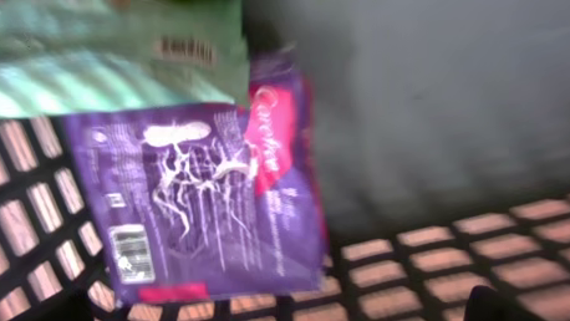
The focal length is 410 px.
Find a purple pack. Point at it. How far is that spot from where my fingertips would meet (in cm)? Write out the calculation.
Where the fingertips would meet: at (267, 308), depth ≈ 9.5 cm
Purple pack: at (197, 174), depth ≈ 19.3 cm
Ahead = object depth - fingertip depth = 19.3 - 9.5 = 9.8 cm
Right of the fingertips ≈ -3.5 cm
Down from the fingertips ≈ -2.9 cm
Distance = √(ahead² + right² + down²) = √(9.8² + (-3.5)² + (-2.9)²) = 10.8 cm
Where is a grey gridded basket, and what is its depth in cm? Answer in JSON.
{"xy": [484, 64], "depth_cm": 24.0}
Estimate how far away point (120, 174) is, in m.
0.197
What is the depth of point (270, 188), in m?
0.194
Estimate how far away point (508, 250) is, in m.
0.217
